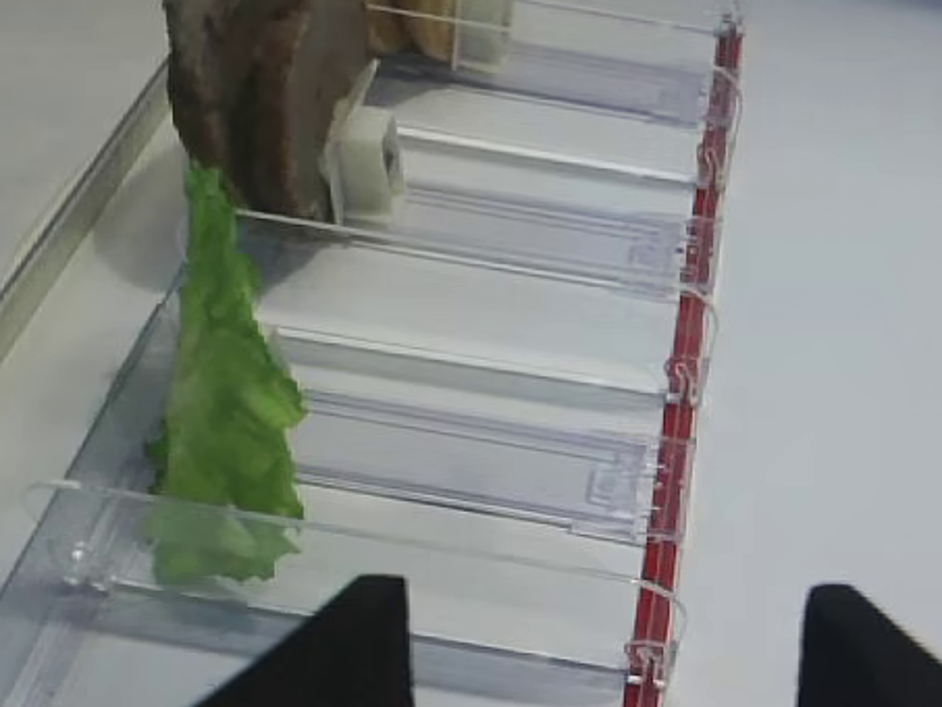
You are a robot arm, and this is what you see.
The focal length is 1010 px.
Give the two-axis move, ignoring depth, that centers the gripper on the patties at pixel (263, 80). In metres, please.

Left by 0.107 m, up by 0.050 m.

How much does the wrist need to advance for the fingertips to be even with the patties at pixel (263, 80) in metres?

Approximately 0.226 m.

